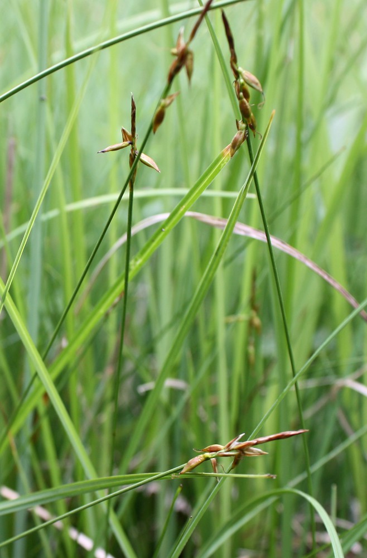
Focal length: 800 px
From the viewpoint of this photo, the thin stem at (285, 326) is 13.0 cm away.
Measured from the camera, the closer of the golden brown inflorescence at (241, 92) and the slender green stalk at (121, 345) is the golden brown inflorescence.
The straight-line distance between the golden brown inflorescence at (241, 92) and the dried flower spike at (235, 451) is 4.8 cm.
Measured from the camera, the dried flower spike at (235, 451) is 10.9 cm away.
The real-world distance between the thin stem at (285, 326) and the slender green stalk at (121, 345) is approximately 2.7 cm.
